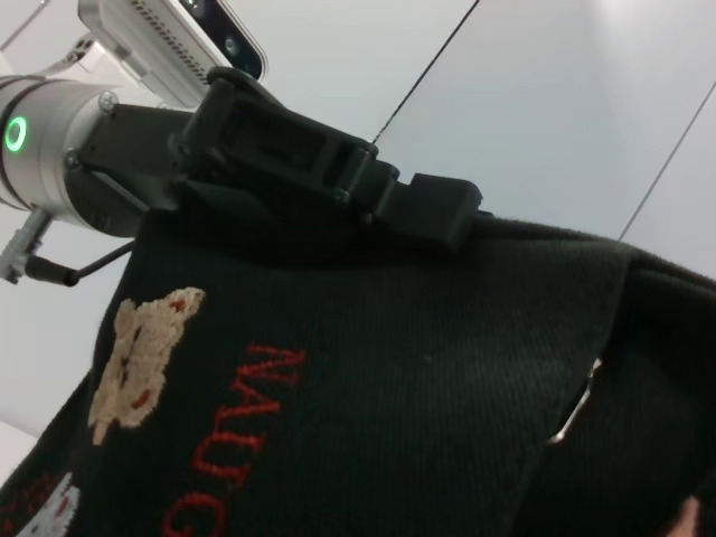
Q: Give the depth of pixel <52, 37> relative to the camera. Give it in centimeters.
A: around 65.0 centimeters
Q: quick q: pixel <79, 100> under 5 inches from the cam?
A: no
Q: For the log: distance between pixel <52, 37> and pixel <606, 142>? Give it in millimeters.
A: around 574 millimeters
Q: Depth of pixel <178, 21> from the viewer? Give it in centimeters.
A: around 27.5 centimeters
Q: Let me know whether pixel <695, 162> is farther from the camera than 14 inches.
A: yes
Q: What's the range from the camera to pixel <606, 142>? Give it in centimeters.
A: around 74.3 centimeters
